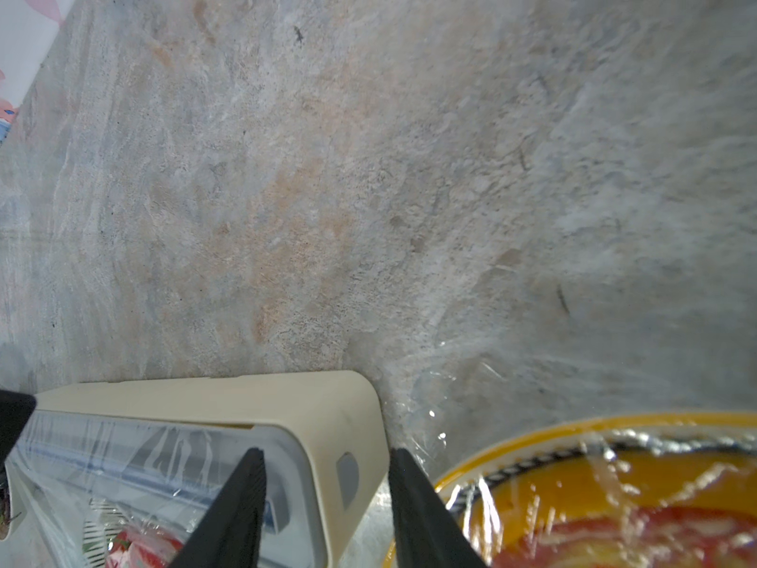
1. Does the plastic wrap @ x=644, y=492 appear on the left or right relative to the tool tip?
Right!
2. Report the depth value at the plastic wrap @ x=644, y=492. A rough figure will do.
9 cm from the camera.
